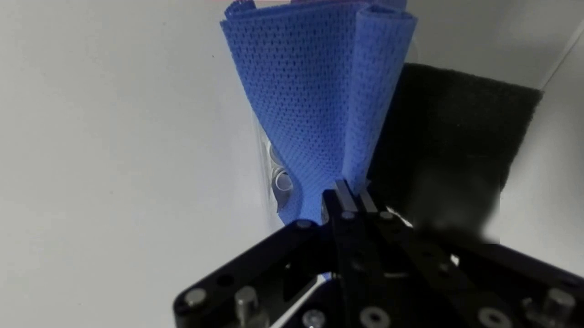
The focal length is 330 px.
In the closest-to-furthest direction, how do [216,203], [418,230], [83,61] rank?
[418,230] < [83,61] < [216,203]

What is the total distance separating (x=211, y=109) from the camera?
0.247 m

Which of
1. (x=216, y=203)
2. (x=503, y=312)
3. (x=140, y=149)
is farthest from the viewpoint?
(x=216, y=203)

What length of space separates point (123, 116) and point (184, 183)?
68 millimetres

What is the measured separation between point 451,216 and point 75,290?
0.303 meters

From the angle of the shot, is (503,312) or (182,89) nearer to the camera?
(503,312)

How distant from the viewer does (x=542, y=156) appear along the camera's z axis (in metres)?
0.319

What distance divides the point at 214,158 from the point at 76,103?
9.9cm

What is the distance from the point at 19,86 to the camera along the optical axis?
8.24 inches

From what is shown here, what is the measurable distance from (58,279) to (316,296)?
0.276 m

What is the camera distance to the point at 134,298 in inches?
11.99

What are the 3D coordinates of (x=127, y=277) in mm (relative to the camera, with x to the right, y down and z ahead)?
(-145, 99, 293)

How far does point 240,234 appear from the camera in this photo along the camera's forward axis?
1.001ft

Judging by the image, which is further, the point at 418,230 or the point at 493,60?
the point at 493,60

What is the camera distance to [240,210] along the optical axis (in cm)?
29.4

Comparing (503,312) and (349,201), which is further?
(349,201)

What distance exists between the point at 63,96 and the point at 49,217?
0.316 feet

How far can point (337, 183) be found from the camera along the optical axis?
6.43 inches

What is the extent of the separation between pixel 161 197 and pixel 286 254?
0.193m

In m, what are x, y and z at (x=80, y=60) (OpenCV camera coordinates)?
(-0.134, -0.066, 0.211)

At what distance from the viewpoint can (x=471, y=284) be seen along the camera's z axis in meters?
0.090

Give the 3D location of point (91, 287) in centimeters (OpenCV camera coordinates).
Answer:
(-17.3, 10.6, 28.8)

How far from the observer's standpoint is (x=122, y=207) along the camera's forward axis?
263mm
